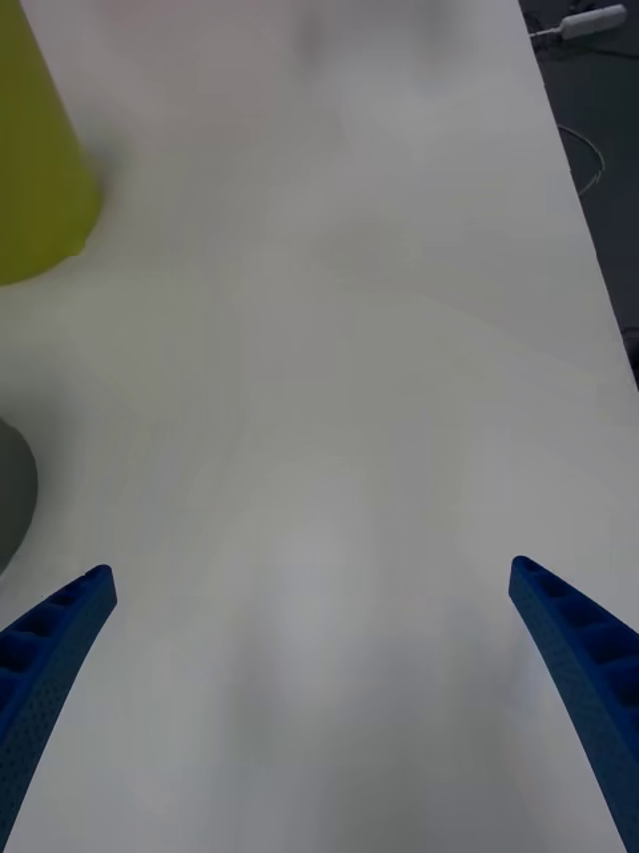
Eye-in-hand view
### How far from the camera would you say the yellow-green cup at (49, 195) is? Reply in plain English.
About 0.408m.

